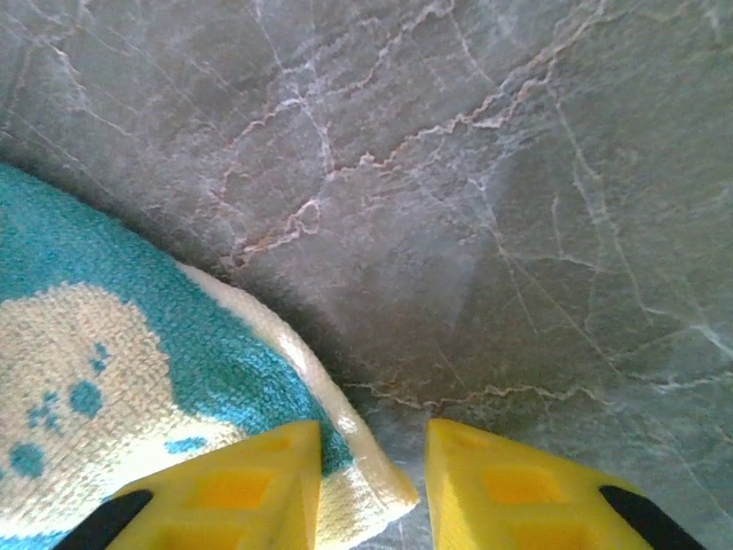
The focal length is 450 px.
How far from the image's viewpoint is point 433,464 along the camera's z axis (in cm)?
8.5

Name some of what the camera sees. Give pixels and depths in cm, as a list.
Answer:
- towel (116, 345): 9.0 cm

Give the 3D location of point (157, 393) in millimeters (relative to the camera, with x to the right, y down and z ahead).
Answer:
(-43, 24, 88)

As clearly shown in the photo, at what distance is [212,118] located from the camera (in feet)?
0.29

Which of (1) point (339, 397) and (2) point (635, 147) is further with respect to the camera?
(1) point (339, 397)

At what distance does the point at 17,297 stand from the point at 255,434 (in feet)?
0.20

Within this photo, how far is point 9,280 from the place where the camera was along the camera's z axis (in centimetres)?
9.6

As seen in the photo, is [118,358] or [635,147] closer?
[635,147]

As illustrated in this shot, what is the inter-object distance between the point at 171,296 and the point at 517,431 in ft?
0.24

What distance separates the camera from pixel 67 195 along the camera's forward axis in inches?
3.94

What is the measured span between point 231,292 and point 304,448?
3.4cm

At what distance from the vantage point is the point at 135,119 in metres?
0.09

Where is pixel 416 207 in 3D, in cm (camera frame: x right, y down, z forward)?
(0.8, -1.1, 8.0)

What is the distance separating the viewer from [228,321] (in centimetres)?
9.0

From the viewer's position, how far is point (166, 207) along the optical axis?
0.10 m

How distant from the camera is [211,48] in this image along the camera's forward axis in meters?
0.08

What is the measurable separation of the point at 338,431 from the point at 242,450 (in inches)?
0.79
